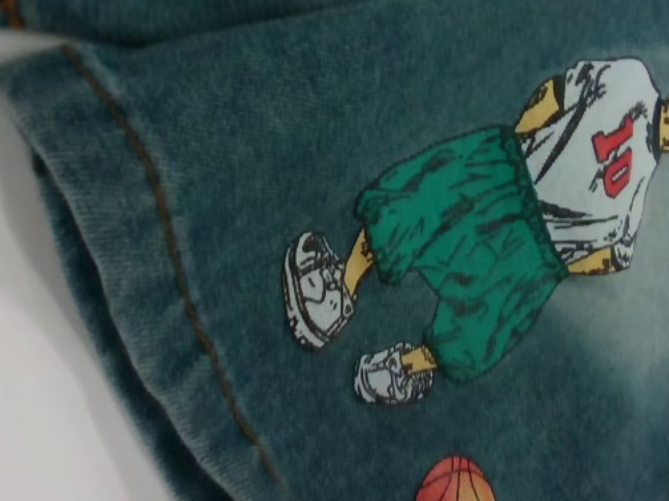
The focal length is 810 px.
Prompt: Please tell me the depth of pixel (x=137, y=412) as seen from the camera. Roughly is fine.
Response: The depth is 16 cm.

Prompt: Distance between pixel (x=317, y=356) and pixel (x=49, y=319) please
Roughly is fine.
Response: Estimated: 6 cm.

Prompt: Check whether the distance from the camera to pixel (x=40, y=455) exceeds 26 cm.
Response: no

